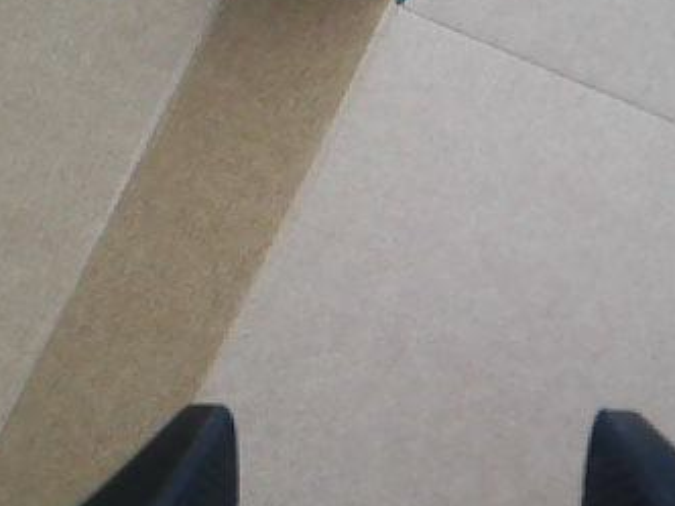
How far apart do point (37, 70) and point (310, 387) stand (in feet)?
0.637

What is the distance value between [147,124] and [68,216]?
0.049 meters

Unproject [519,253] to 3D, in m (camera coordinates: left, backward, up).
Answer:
(-0.060, -0.328, 0.000)

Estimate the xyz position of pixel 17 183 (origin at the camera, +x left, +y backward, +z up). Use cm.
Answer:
(13.2, -42.5, 2.9)

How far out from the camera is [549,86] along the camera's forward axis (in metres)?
0.342

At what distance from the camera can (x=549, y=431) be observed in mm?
309

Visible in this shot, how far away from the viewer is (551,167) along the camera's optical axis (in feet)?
1.096

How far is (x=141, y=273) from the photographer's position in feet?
1.248

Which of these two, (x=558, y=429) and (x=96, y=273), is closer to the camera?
(x=558, y=429)

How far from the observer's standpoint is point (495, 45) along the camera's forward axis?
35.5 centimetres

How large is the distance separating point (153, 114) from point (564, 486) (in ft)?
0.710

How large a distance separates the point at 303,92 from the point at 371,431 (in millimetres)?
130

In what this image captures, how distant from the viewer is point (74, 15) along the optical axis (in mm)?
433

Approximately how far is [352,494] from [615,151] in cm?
14.1

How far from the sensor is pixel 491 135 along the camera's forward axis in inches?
13.61

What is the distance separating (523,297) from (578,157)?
0.052 metres

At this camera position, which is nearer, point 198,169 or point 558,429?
point 558,429

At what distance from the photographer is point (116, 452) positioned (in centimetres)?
35.3

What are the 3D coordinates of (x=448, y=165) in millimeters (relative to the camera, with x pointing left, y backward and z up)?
(-39, -348, 31)

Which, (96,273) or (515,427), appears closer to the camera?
(515,427)

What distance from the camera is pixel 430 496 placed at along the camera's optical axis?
313mm
